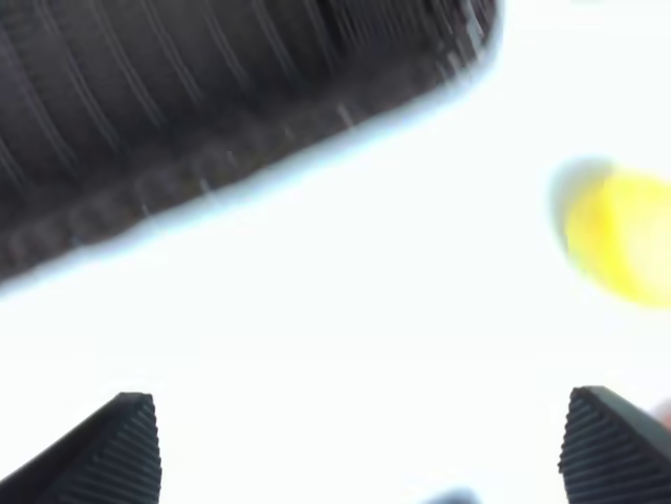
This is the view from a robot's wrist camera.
- Estimate the camera's range to the spot at (392,292). Report lengths in m.
- The spot at (392,292) is at a depth of 0.311 m.
- Camera distance of the spot at (567,81) in m?
- In this image, the depth of the spot at (567,81) is roughly 0.306 m.
- Tell me which of the spot at (219,53) and the spot at (386,303) sits nearer to the lens.
- For the spot at (219,53) versus the spot at (386,303), closer to the camera is the spot at (219,53).
- How far is the spot at (294,207) from where the picture was taken in m?
- The distance from the camera to the spot at (294,207) is 0.292 m.
- Which one is deeper in the image, the spot at (409,180) or the spot at (5,48)?
- Seen from the camera, of the spot at (5,48) and the spot at (409,180) the further one is the spot at (409,180).
